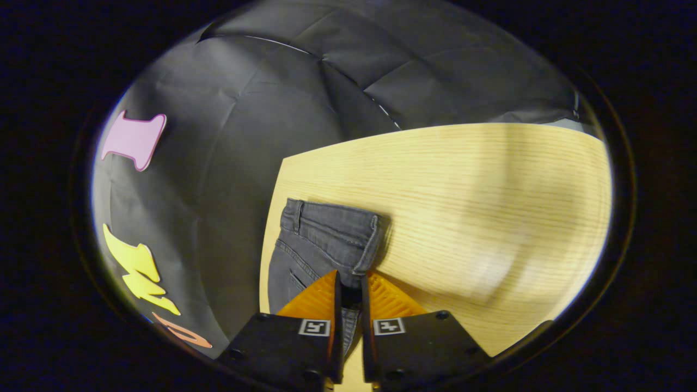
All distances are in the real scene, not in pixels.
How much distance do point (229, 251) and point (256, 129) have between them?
0.39 m

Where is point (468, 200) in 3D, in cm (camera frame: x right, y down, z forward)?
(7.4, -0.1, 9.1)

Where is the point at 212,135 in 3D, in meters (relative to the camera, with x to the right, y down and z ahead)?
(-0.360, -0.194, 0.324)

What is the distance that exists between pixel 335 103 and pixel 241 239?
549mm

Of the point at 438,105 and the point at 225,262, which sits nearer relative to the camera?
the point at 225,262

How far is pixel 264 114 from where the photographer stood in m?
0.39

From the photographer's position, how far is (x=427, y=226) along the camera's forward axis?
110 millimetres

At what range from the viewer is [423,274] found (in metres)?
0.10

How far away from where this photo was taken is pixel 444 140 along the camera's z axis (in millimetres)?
109

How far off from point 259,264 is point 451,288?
51.8 cm

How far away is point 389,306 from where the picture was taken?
82 millimetres

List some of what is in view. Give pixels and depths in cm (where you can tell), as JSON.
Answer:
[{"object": "jeans", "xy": [329, 231]}, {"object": "wooden table", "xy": [462, 190], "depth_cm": 9.5}]

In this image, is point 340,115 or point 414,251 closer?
point 414,251

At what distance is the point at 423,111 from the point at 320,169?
64.7 centimetres

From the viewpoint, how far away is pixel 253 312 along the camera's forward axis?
0.42 metres

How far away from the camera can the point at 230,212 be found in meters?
0.39

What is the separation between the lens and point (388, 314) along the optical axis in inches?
2.91

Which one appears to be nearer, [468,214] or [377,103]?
[468,214]
